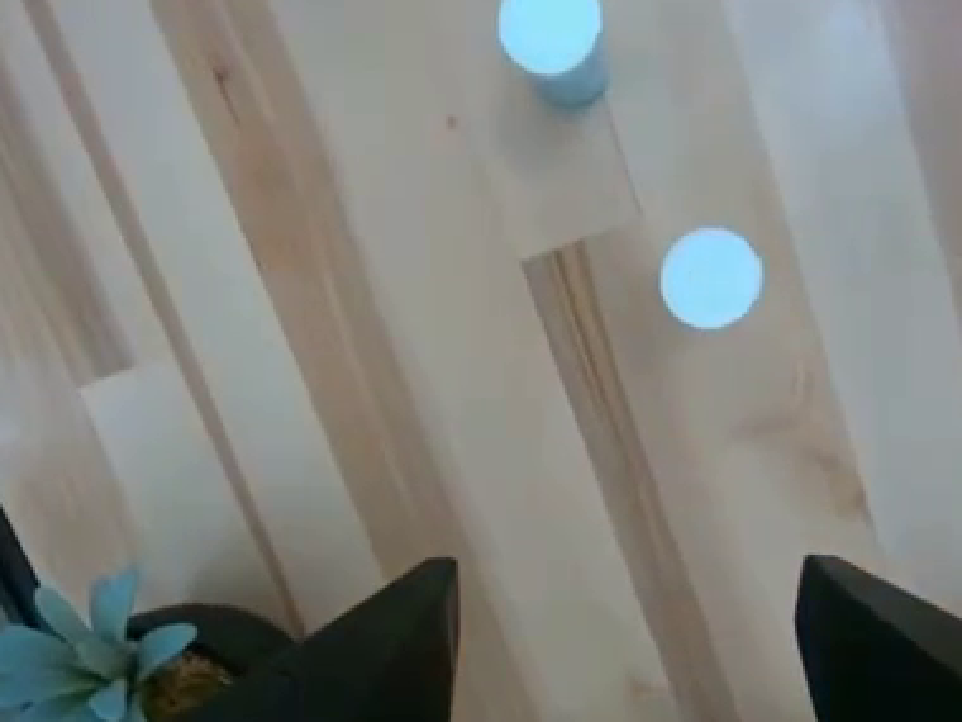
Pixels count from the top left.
How much should the end effector move right or left, up or down, and forward or back to get to the small potted plant?
14.8 cm to the left / 9.0 cm down / 10.7 cm forward
